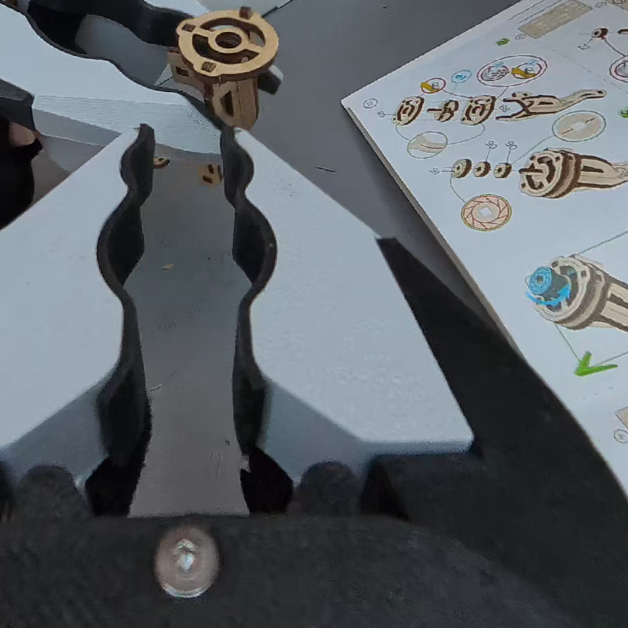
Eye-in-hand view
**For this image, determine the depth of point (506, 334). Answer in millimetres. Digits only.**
190

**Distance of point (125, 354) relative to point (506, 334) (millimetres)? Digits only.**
141

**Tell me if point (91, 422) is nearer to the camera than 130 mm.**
Yes

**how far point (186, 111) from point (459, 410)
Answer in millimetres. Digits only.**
110

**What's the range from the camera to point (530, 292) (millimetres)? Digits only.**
185

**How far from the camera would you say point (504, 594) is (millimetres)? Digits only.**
60

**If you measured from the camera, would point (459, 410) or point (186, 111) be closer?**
point (459, 410)

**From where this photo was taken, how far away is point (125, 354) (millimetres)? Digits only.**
74

